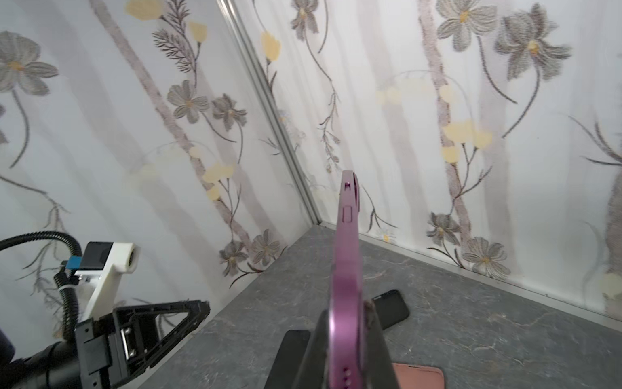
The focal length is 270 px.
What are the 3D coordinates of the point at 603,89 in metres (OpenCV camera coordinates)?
(0.391, -0.131, 0.309)

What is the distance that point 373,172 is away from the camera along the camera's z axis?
0.719 metres

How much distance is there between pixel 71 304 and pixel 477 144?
2.020 feet

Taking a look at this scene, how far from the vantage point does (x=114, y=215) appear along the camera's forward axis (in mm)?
707

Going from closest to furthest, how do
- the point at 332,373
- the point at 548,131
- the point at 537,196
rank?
the point at 332,373 < the point at 548,131 < the point at 537,196

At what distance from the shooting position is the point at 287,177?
97.5 cm

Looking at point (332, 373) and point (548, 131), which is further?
point (548, 131)

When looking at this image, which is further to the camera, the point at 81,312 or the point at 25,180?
the point at 25,180

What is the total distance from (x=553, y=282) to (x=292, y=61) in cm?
74.8

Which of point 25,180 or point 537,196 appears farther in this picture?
point 25,180

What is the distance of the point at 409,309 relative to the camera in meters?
0.599

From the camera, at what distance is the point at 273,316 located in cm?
75.2

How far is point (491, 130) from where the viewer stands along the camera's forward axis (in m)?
0.443

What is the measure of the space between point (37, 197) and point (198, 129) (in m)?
0.329

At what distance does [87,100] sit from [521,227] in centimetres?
92.7

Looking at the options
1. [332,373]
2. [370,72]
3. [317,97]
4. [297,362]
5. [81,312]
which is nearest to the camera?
[332,373]

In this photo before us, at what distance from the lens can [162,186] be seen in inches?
29.68

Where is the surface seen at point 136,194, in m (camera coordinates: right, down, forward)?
(-0.414, -0.004, 0.725)

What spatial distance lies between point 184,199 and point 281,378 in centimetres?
47.8

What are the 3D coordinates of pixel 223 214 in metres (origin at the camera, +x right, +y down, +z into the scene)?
(-0.252, 0.051, 0.865)

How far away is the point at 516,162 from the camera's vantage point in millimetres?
439

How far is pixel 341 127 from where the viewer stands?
0.717 m

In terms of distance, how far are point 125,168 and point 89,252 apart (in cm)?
40.7
